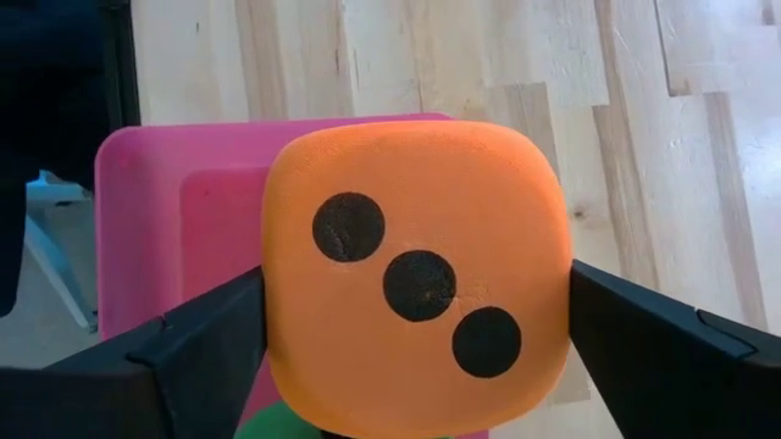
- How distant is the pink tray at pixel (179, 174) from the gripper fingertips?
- 18.6 cm.
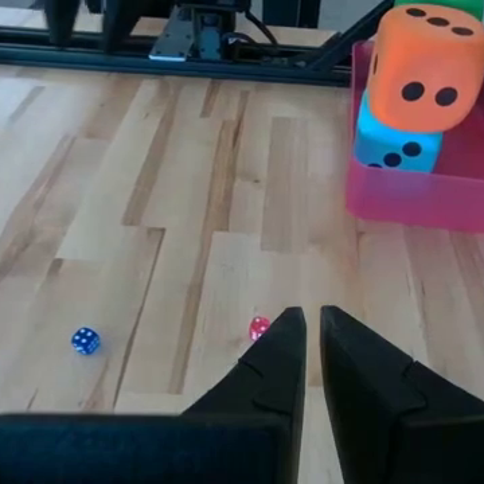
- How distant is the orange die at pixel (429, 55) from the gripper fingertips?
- 29.0 cm.
